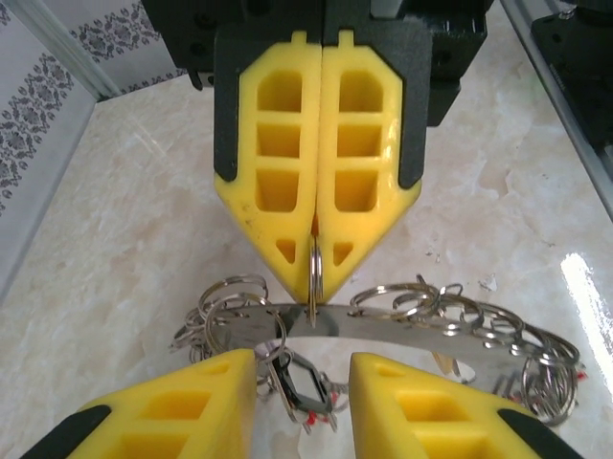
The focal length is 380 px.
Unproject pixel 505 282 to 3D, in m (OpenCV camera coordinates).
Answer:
(0.168, 0.041, 0.307)

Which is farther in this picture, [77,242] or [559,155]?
[77,242]

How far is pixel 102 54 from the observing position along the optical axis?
28.83 inches

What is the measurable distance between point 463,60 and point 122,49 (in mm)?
778

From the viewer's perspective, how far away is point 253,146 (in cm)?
9.1

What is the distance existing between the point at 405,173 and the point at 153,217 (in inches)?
18.22

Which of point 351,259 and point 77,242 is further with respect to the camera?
point 77,242

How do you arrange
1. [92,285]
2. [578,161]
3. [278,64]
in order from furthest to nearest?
[92,285] > [578,161] > [278,64]

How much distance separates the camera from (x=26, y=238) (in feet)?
1.895

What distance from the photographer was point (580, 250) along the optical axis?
11.81 inches

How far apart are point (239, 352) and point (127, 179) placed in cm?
54.7

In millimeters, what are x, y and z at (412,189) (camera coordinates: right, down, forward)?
(27, -10, 92)

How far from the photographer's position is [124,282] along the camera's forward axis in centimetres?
45.3

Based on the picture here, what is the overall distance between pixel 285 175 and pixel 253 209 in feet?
0.038

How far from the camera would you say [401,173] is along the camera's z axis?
0.090m

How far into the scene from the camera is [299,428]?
30.2 centimetres

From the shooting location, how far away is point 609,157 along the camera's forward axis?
333mm

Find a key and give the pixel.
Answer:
(305, 387)

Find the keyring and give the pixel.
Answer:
(383,326)
